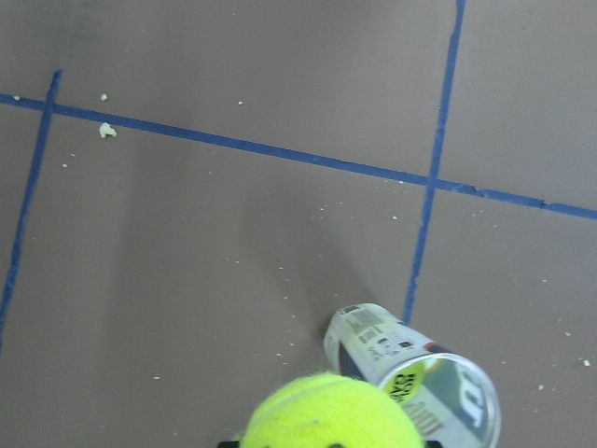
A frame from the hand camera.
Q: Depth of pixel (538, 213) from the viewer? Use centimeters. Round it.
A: 46 cm
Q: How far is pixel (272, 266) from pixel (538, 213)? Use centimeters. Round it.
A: 29 cm
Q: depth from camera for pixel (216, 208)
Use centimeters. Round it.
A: 44 cm
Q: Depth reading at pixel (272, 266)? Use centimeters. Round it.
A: 44 cm
